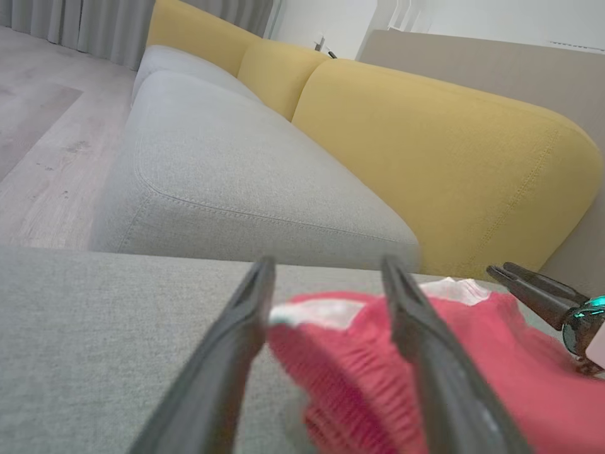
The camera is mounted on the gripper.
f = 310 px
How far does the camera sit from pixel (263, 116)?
The camera is separated from pixel (263, 116) by 100.6 cm.
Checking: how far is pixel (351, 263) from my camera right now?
From where the picture was taken, pixel (351, 263) is about 51.8 cm away.
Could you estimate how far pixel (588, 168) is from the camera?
In this image, the depth of pixel (588, 168) is roughly 56.7 cm.
